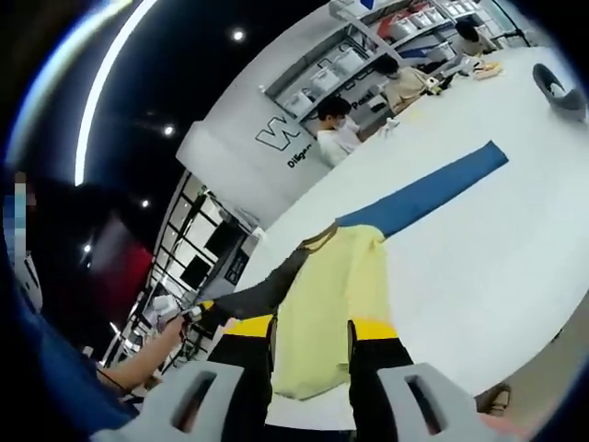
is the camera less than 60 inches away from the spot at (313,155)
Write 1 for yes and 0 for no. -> 0
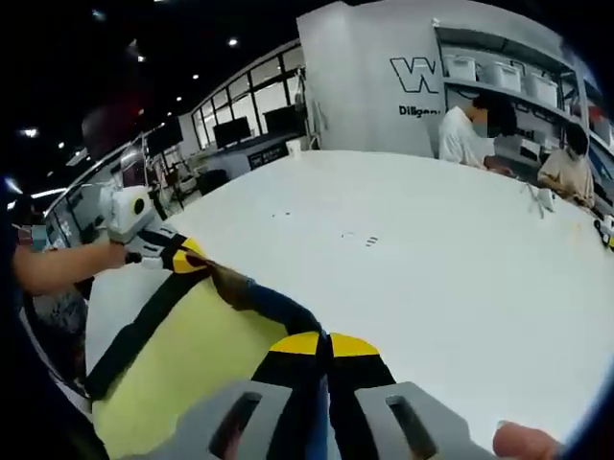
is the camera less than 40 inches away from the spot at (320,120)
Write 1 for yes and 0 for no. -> 0
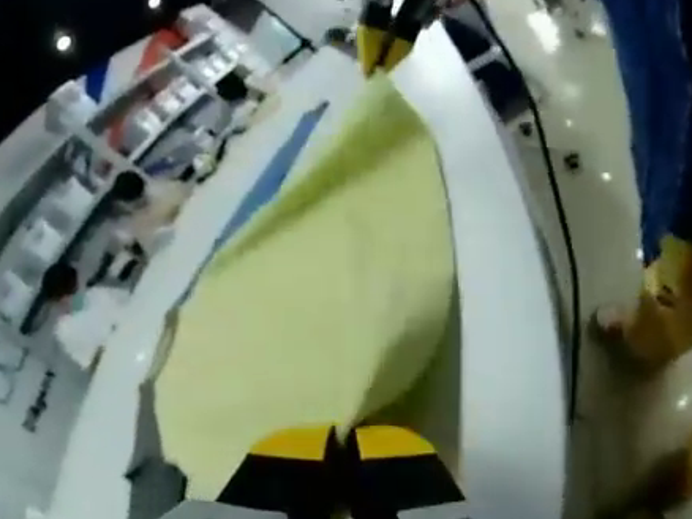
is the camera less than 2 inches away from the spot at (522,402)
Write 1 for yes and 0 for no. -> 0
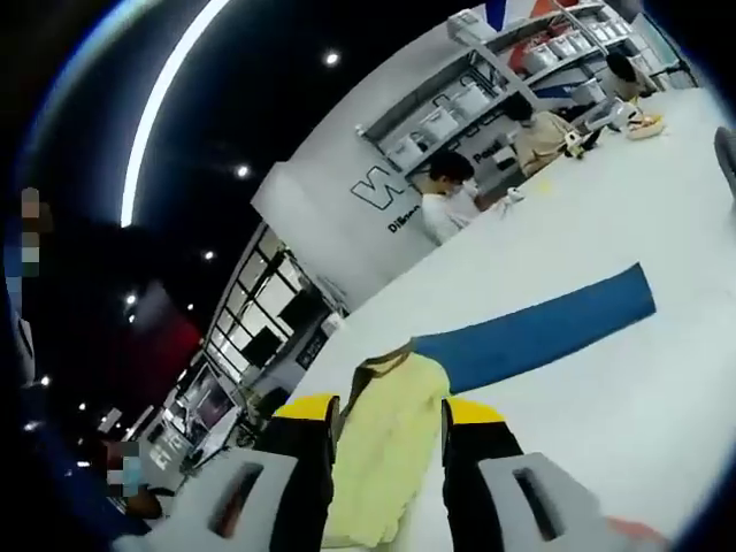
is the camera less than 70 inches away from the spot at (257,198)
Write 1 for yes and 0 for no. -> 0
